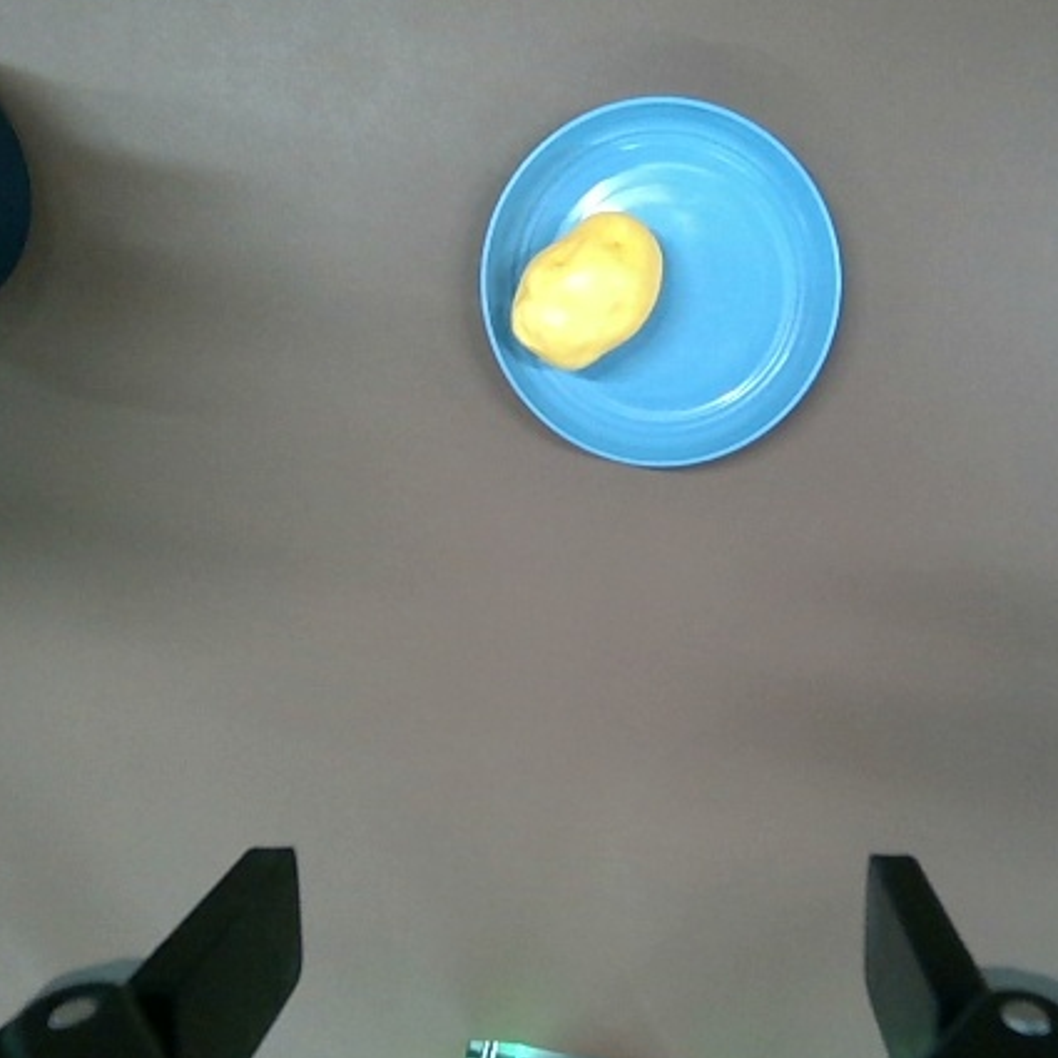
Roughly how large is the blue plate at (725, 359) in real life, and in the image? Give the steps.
Physical size: about 20.0 cm
Opposite edges: (532, 410), (791, 151)
Size in pixels = sqrt((791 - 532)^2 + (410 - 151)^2) = 366 px
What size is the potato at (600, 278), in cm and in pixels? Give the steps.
Physical size: about 9.0 cm
Opposite edges: (529, 350), (649, 230)
Size in pixels = sqrt((649 - 529)^2 + (350 - 230)^2) = 170 px
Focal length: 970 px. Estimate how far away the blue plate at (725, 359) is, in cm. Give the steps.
Depth = focal length * physical size / size in pixels = 970 * 20.0 / 366 = 53.0 cm
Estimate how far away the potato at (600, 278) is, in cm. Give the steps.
Depth = focal length * physical size / size in pixels = 970 * 9.0 / 170 = 51.4 cm
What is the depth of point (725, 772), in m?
0.621
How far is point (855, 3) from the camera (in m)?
0.514
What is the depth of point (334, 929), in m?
0.657
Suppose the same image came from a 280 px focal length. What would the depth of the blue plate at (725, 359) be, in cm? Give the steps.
Depth = focal length * physical size / size in pixels = 280 * 20.0 / 366 = 15.3 cm
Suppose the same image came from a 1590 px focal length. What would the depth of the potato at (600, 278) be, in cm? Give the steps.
Depth = focal length * physical size / size in pixels = 1590 * 9.0 / 170 = 84.2 cm
